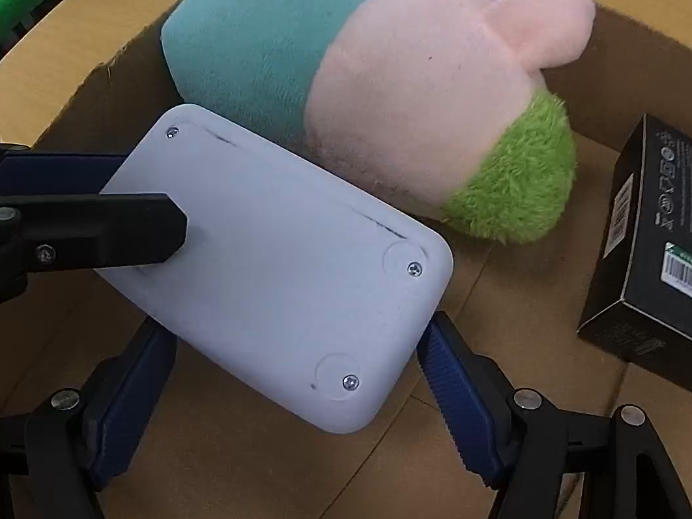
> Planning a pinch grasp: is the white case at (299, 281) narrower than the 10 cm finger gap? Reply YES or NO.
YES
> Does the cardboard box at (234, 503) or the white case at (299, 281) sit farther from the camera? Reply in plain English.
From the camera's viewpoint, the farther of the cardboard box at (234, 503) and the white case at (299, 281) is the cardboard box.
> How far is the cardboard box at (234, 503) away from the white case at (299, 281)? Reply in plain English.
The segment joining the cardboard box at (234, 503) and the white case at (299, 281) has a length of 10.0 cm.
